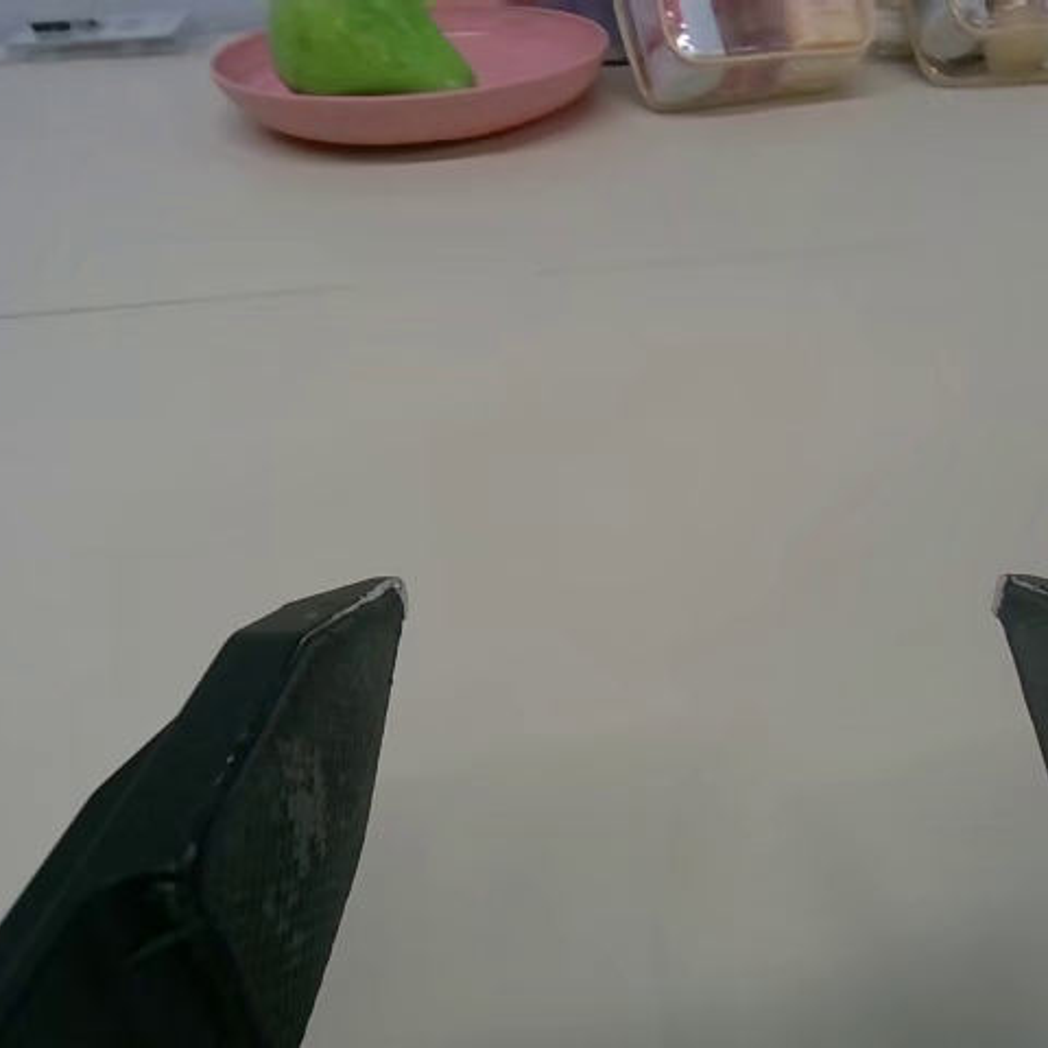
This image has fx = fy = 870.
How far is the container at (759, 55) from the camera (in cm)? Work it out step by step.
Actual size ≈ 12.0 cm
Edge pixels: (629, 55), (863, 55)
Apparent size = 863 - 629 = 234 px
Distance = focal length * actual size / apparent size = 870 * 12.0 / 234 = 44.6 cm
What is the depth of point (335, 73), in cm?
36.0
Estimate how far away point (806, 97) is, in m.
0.45
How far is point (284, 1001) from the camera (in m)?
0.07
